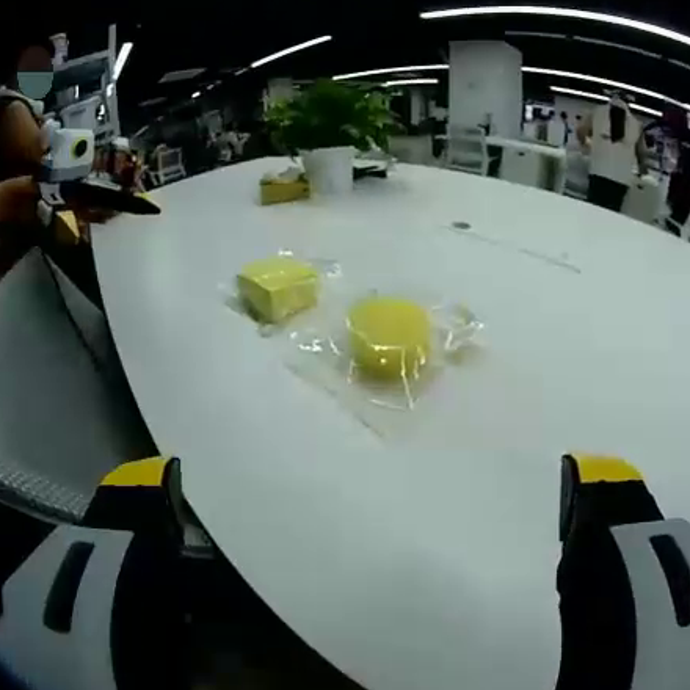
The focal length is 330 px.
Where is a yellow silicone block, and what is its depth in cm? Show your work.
Position in the image: (389, 328)
Opposite edges: (350, 338), (430, 338)
Span in the image = 430 - 350 = 80 px
Physical span ≈ 6.8 cm
Depth = focal length · physical span / span in the image = 330 · 6.8 / 80 = 28.1 cm
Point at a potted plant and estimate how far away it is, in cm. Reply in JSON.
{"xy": [333, 118], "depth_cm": 72.6}
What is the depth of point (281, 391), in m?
0.275
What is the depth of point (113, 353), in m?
0.334
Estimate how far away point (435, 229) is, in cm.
59.1
